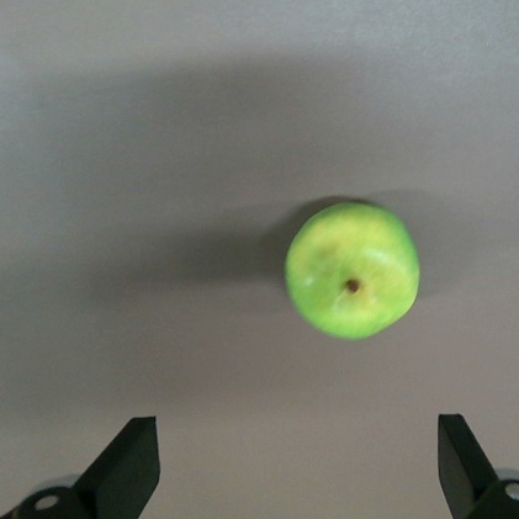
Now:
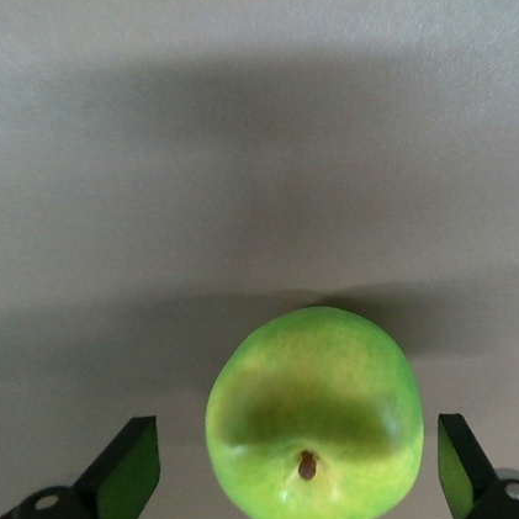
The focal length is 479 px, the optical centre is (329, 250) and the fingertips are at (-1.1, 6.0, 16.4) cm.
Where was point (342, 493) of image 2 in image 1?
[374, 299]
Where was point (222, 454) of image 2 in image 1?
[299, 283]
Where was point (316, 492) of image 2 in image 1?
[358, 301]
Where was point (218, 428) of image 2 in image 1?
[297, 268]
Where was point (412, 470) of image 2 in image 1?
[413, 288]
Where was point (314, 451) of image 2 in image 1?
[355, 278]
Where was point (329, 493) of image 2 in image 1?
[366, 300]
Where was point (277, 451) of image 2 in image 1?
[334, 277]
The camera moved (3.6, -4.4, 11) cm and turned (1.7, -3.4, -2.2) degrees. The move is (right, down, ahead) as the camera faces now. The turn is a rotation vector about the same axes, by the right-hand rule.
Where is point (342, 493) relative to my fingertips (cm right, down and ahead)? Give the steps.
In image 1: (374, 299)
Lens distortion: small
With the camera's turn undone = (374, 299) rotated by (-1.7, 3.4, 2.2) degrees = (401, 316)
Disparity in y = 316 − 493 = -177 px
Pixels from centre = 316 − 250 = 66 px
Depth = (focal length × move down − pixels from centre × move ahead) ÷ disparity = (479 × (-4.4) − 66 × 11) ÷ (-177) = (-2107.6 − 726) ÷ (-177) = -2833.6 ÷ (-177) = 16.0 cm
Right of the camera = (x − centre x) × depth ÷ focal length = (342 − 329) × 16.0 ÷ 479 = 0.4 cm
Down from the camera = (y − centre y) × depth ÷ focal length = (493 − 250) × 16.0 ÷ 479 = 8.1 cm
Offset = (right, down, depth) − fingertips = (0.4, 8.1, 16.0) − (-1.1, 6.0, 16.4) = (1.5, 2.1, -0.4) cm
Between the fingers? no
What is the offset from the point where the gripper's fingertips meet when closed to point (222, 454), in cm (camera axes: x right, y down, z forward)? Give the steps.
In image 1: (299, 283)
Lens distortion: small
With the camera's turn undone = (299, 283) rotated by (-1.7, 3.4, 2.2) degrees = (326, 297)
Disparity in y = 297 − 454 = -157 px
Pixels from centre = 297 − 250 = 47 px
Depth = (focal length × move down − pixels from centre × move ahead) ÷ disparity = (479 × (-4.4) − 47 × 11) ÷ (-157) = (-2107.6 − 517) ÷ (-157) = -2624.6 ÷ (-157) = 16.7 cm
Right of the camera = (x − centre x) × depth ÷ focal length = (222 − 329) × 16.7 ÷ 479 = -3.7 cm
Down from the camera = (y − centre y) × depth ÷ focal length = (454 − 250) × 16.7 ÷ 479 = 7.1 cm
Offset = (right, down, depth) − fingertips = (-3.7, 7.1, 16.7) − (-1.1, 6.0, 16.4) = (-2.6, 1.1, 0.3) cm
Between the fingers? maybe
